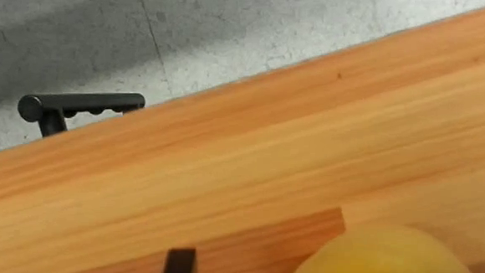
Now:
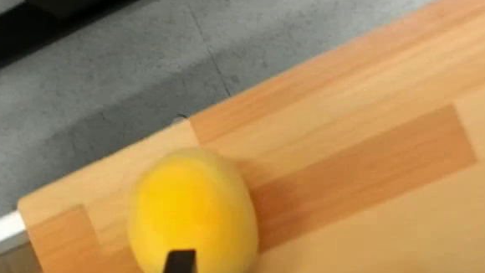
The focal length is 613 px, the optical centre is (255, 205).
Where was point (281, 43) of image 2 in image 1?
out of view
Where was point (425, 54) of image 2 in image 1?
[307, 132]
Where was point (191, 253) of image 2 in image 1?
on the gripper
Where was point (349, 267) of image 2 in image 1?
out of view
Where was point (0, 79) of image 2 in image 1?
out of view
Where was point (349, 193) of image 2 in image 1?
out of view
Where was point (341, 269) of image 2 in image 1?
out of view
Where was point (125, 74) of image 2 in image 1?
out of view
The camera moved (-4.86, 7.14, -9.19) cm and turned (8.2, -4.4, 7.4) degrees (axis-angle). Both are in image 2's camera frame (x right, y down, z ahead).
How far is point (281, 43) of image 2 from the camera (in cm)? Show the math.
Match in image 1: out of view, so can't triangulate
Depth ≈ 86.1 cm
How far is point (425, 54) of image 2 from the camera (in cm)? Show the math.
Match in image 1: (307, 132)
Lens distortion: small
With the camera's turn undone = (307, 132) rotated by (-8.2, 4.4, -7.4) degrees = (350, 210)
Parallax in y = 210 − 54 = 156 px
Pixels from centre = 210 − 205 = 5 px
Depth = (focal length × move down − pixels from centre × move ahead) ÷ parallax = (613 × 7.14 − 5 × (-9.19)) ÷ 156 = (4376.82 − (-45.95)) ÷ 156 = 4422.77 ÷ 156 = 28.4 cm
